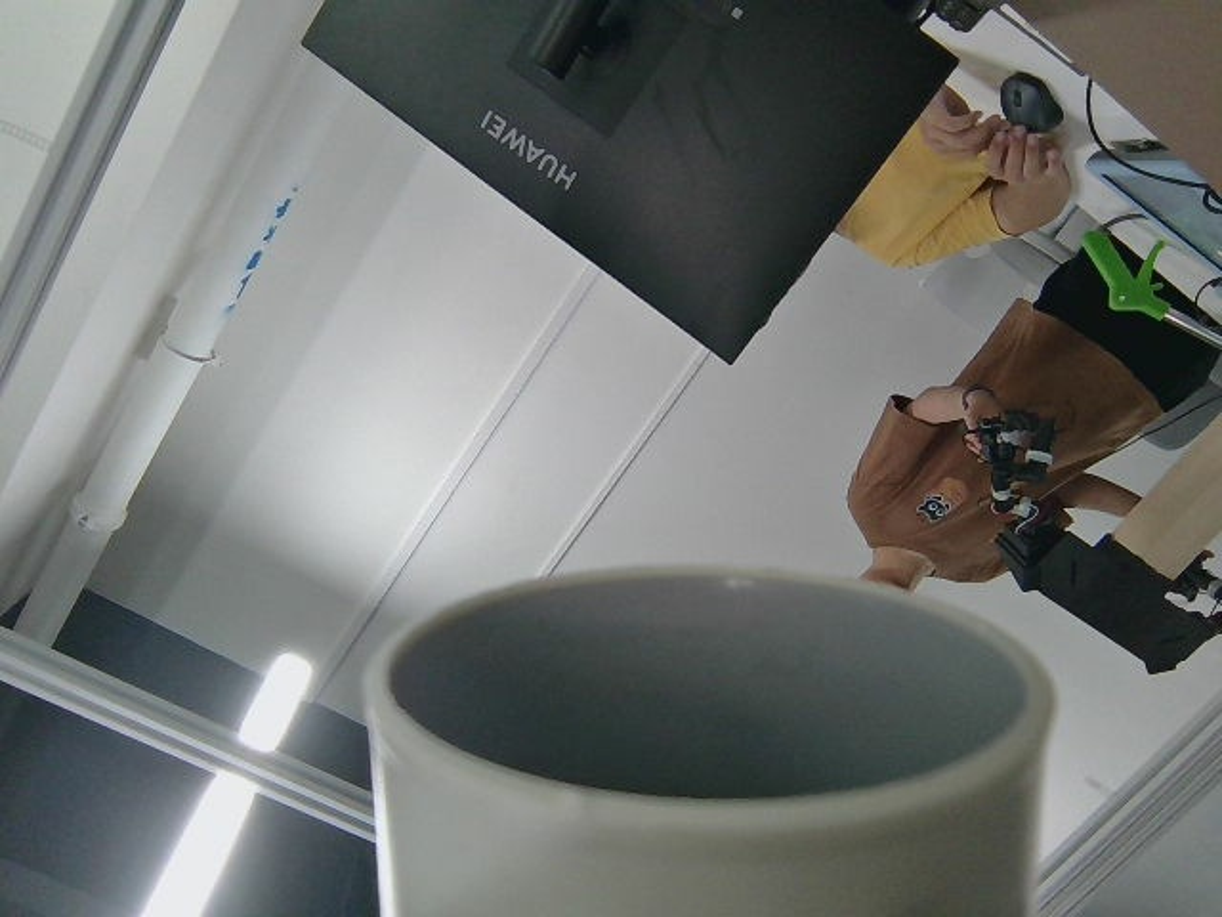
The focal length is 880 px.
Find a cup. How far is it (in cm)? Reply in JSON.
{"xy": [659, 744], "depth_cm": 15.1}
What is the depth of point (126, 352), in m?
2.37
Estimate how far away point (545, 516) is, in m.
2.89
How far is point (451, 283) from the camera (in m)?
2.64
